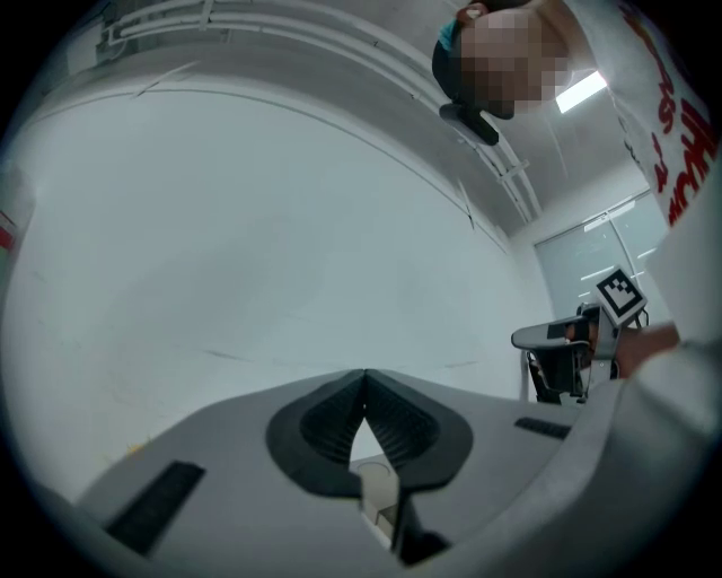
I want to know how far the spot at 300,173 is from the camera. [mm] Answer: 485 millimetres.
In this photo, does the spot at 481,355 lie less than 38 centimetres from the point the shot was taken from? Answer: No.
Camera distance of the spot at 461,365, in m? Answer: 0.613 metres.
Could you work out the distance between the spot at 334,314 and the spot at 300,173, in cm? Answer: 47.0 centimetres.
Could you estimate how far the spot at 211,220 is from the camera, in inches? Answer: 12.5 inches.
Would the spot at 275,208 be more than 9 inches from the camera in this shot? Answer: Yes.
